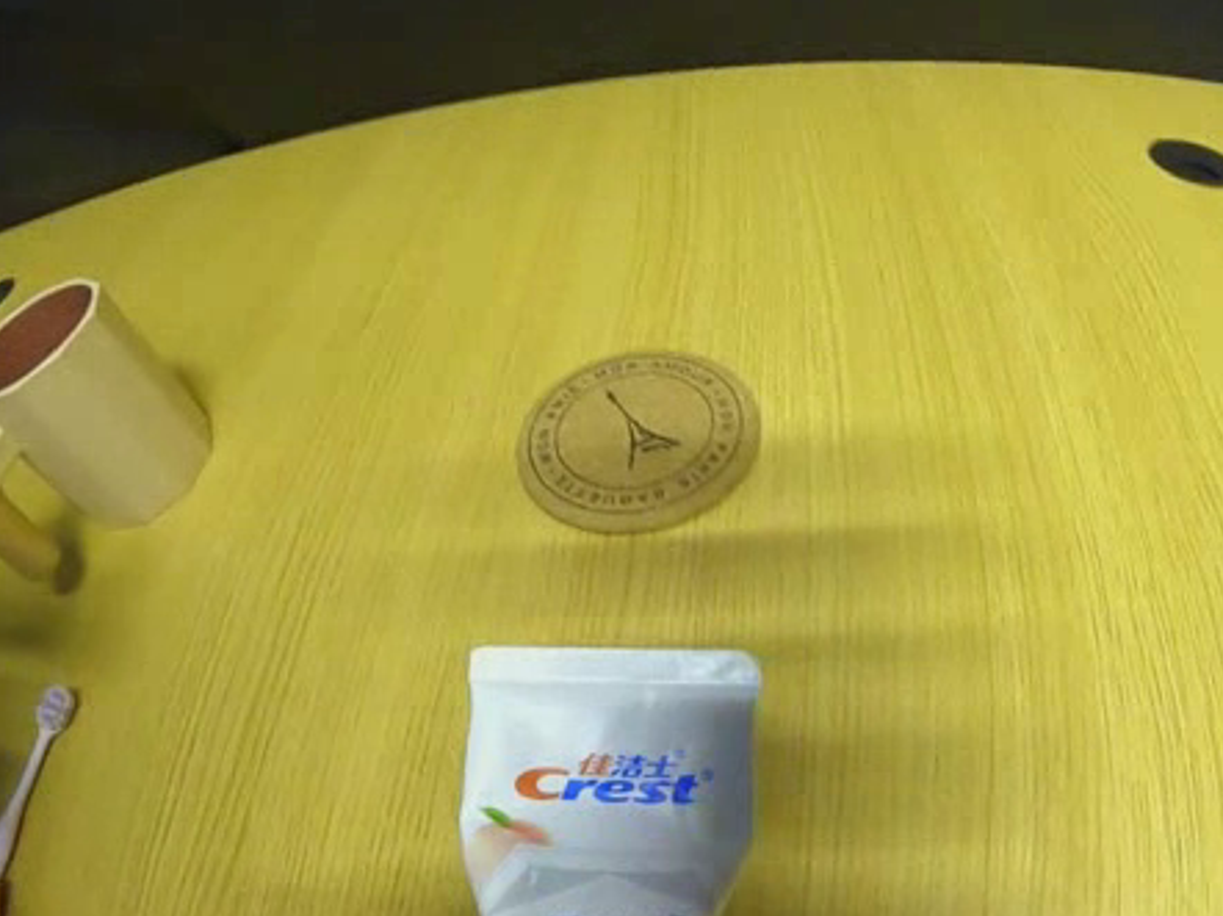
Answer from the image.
Under the rule 'ignore the cup unless it is the farther of it and the toothpaste from the lens', is the cup ignored? Answer: No.
Trimming one side off the image so that the cup stays in, which side goes, the left or right? Answer: Right.
From the camera's view, is it untrue that the toothpaste is not to the left of the cup? Answer: No.
